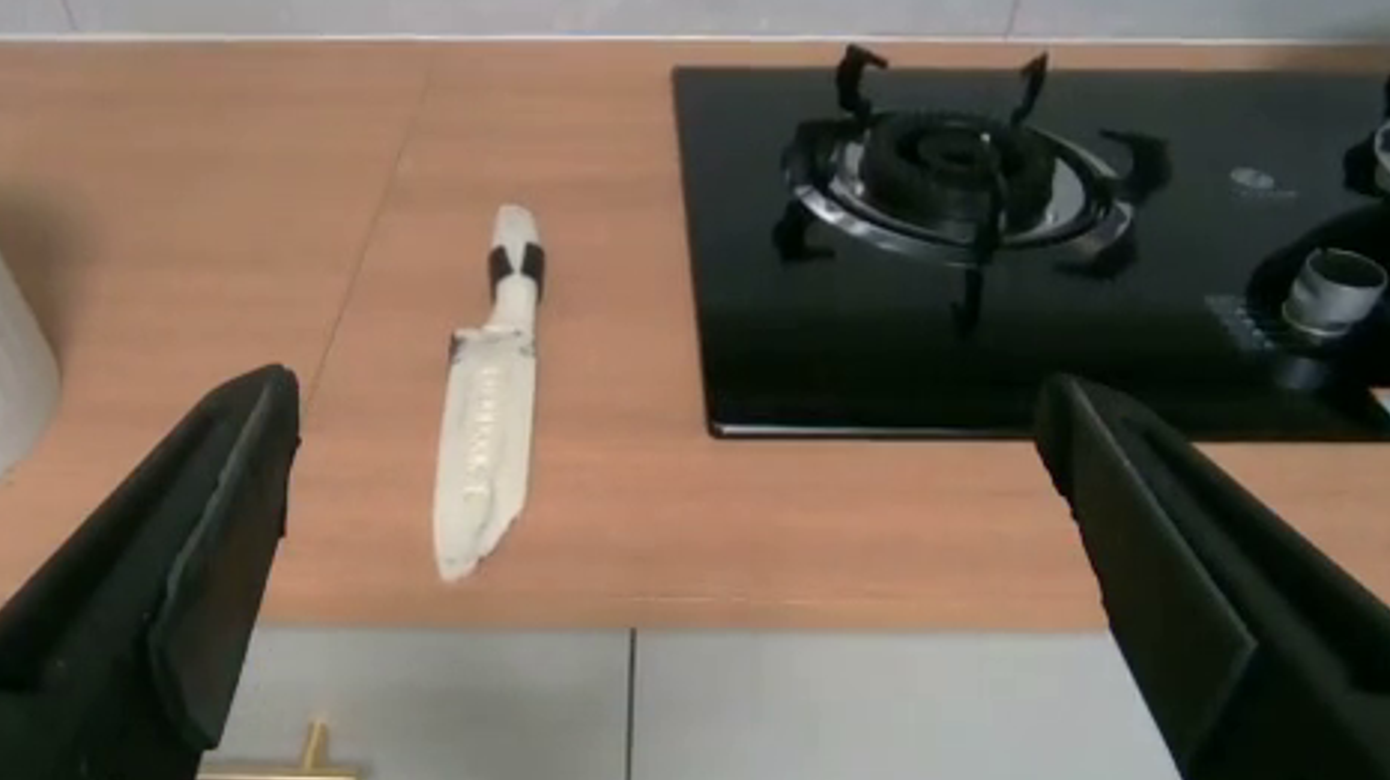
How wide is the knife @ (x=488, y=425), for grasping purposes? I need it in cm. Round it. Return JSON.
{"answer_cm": 4}

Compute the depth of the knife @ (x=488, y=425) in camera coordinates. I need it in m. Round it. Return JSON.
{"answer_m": 0.44}

